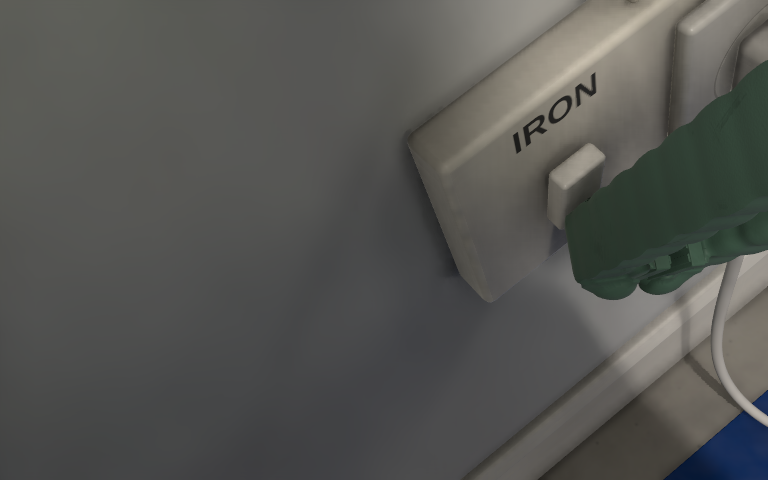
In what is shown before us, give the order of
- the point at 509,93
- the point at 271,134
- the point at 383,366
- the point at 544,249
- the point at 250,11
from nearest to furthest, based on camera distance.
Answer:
the point at 250,11 → the point at 271,134 → the point at 509,93 → the point at 544,249 → the point at 383,366

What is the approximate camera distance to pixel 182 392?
0.290m

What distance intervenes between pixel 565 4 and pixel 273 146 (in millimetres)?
124

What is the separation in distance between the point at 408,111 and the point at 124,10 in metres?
0.110

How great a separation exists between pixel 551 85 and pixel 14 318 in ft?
0.628

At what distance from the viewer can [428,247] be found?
326 millimetres

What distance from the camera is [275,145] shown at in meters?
0.235

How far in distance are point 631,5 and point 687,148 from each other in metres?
0.093

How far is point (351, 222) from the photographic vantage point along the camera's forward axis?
0.927 ft

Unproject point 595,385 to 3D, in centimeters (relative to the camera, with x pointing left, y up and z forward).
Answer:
(-16.8, -11.5, 58.0)

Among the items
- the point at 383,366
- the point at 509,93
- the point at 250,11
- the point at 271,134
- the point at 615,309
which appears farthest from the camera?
the point at 615,309

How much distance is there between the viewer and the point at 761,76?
163 mm

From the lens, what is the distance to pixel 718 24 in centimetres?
27.7

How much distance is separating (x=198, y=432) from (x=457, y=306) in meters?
0.143

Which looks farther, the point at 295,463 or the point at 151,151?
the point at 295,463

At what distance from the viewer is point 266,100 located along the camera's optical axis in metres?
0.221

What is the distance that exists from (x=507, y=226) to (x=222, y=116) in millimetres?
135

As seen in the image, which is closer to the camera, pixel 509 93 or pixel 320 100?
pixel 320 100

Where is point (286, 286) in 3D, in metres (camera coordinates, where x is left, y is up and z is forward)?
(0.038, -0.018, 0.285)

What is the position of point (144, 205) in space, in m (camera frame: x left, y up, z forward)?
(0.072, 0.010, 0.220)

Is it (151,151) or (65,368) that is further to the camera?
(65,368)

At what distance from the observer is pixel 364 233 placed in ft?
0.958

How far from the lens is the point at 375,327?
34.4 centimetres
